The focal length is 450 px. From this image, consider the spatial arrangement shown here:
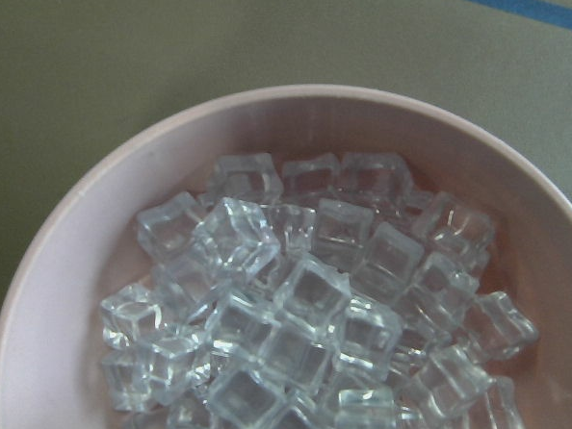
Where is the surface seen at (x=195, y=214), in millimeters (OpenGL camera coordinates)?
(-37, 0, -179)

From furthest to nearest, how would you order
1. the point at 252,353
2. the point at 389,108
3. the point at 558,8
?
the point at 558,8 > the point at 252,353 > the point at 389,108

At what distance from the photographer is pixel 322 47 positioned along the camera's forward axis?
0.734 ft

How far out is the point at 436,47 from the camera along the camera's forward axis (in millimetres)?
224

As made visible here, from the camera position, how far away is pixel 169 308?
179 mm

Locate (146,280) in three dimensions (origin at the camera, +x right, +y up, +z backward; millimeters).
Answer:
(-59, -28, -188)

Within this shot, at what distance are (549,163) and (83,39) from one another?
0.247 metres

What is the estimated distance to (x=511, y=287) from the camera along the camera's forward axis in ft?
0.595

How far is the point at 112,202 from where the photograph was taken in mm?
151

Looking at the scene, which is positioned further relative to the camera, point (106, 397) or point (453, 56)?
point (453, 56)

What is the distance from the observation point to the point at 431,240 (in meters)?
0.175

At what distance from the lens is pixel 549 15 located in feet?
0.730

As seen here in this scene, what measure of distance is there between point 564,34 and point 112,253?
0.790 feet

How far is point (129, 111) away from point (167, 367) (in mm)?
128

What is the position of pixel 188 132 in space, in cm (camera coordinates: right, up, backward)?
(-3.1, 2.6, -13.9)

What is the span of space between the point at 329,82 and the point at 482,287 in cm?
12.1

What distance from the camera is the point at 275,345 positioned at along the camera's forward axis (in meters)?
0.176

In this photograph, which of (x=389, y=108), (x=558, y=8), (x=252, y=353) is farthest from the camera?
(x=558, y=8)

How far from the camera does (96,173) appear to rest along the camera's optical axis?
0.132 meters

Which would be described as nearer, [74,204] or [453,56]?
[74,204]

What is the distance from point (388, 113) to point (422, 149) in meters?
0.027

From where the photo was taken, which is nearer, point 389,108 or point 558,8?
point 389,108

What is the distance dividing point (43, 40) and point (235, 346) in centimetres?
18.1
